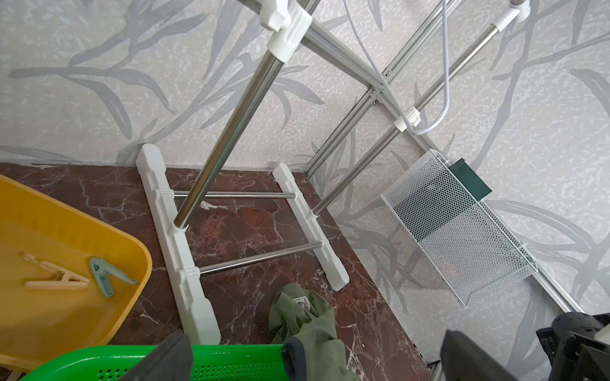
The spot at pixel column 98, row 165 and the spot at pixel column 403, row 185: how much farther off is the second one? Roughly 0.201 meters
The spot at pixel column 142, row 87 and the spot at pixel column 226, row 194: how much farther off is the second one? Roughly 0.129 meters
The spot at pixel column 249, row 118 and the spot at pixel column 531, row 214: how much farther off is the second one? Roughly 0.276 meters
